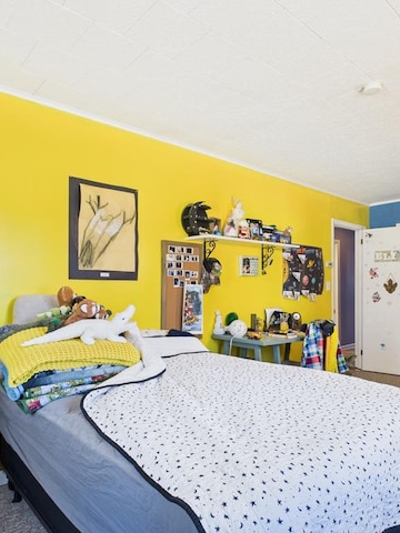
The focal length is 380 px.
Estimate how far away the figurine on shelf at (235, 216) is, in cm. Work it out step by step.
Endpoints: (238, 200), (228, 236)
Actual span: about 34.6 cm
Apparent span = sqrt((238 - 228)^2 + (236 - 200)^2) = 37 px
Distance = focal length * actual span / apparent span = 380 * 34.6 / 37 = 355.4 cm
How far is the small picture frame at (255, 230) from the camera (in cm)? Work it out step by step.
Endpoints: (254, 218), (254, 239)
Actual span: about 19.9 cm
Apparent span = 239 - 218 = 21 px
Distance = focal length * actual span / apparent span = 380 * 19.9 / 21 = 360.1 cm
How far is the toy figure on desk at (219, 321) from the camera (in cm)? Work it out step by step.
Endpoints: (218, 310), (215, 335)
Actual span: about 22.2 cm
Apparent span = sqrt((218 - 215)^2 + (335 - 310)^2) = 25 px
Distance = focal length * actual span / apparent span = 380 * 22.2 / 25 = 337.4 cm
